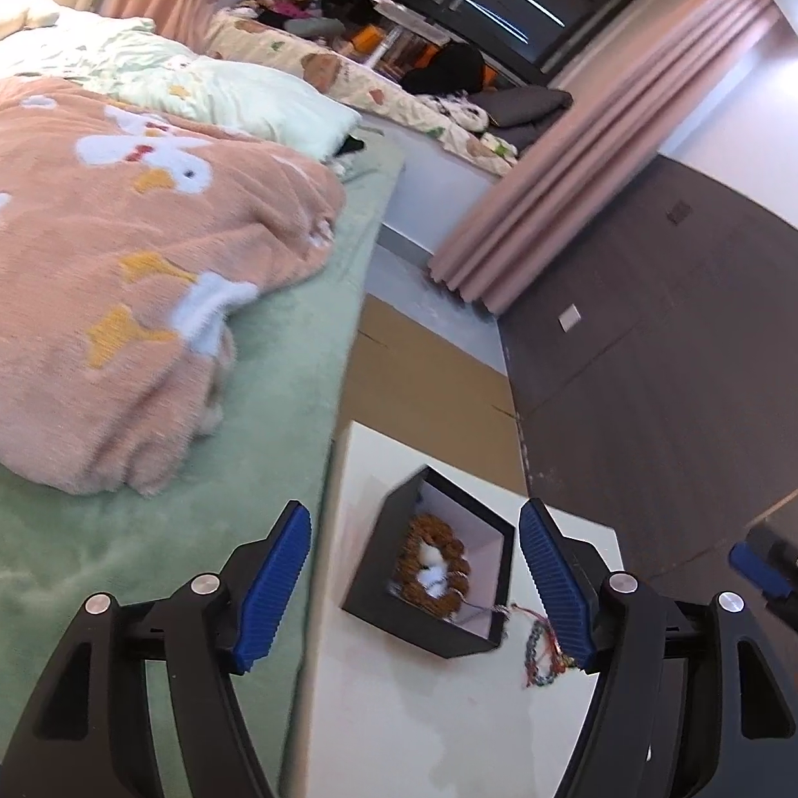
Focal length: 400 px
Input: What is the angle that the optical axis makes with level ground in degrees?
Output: 38
